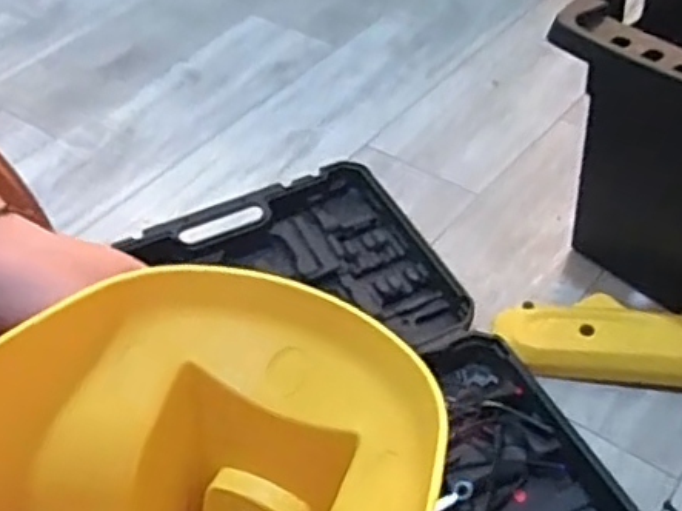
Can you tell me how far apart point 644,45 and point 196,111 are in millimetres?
741

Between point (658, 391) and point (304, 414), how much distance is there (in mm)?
763

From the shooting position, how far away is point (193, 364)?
278 millimetres

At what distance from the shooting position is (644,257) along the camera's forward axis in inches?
40.85

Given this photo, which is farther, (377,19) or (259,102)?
(377,19)

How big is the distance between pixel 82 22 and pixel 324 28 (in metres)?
0.452

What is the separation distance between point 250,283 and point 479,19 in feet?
4.319

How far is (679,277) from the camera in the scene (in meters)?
1.022

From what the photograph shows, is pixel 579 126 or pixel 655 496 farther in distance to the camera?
pixel 579 126

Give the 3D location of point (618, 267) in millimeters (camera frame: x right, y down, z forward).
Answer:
(347, 14, 1076)

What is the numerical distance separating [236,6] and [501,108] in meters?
0.580

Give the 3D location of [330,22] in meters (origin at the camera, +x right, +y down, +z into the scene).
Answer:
(-0.018, -0.402, 1.515)

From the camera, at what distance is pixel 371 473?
253 mm

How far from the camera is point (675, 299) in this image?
1.041 metres

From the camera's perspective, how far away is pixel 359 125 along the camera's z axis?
130.9 centimetres

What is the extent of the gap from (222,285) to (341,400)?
0.172 feet

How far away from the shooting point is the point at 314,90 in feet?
4.465

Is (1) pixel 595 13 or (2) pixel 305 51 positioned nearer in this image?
(1) pixel 595 13

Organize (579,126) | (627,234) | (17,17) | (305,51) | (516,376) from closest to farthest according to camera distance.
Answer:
(516,376) → (627,234) → (579,126) → (305,51) → (17,17)

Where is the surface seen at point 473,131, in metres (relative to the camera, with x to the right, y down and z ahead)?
(0.193, -0.180, 1.261)

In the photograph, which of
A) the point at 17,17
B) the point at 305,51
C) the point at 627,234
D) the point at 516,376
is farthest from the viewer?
the point at 17,17

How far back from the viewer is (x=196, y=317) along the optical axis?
0.276m

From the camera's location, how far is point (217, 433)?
0.983 ft
